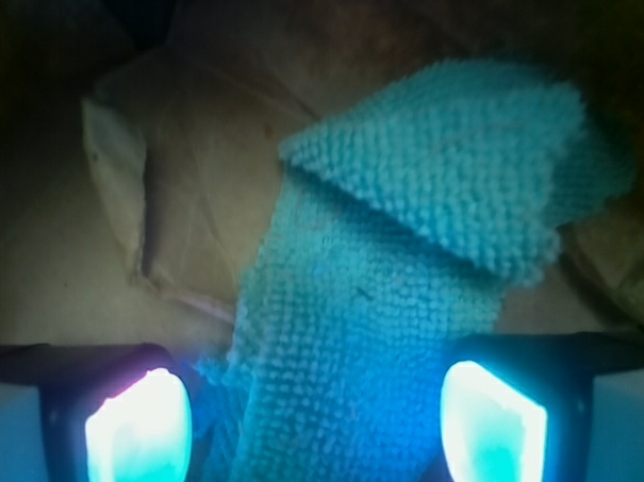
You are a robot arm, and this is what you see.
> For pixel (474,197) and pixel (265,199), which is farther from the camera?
pixel (265,199)
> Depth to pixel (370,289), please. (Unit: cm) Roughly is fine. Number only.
7
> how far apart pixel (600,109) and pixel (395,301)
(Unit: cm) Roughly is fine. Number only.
6
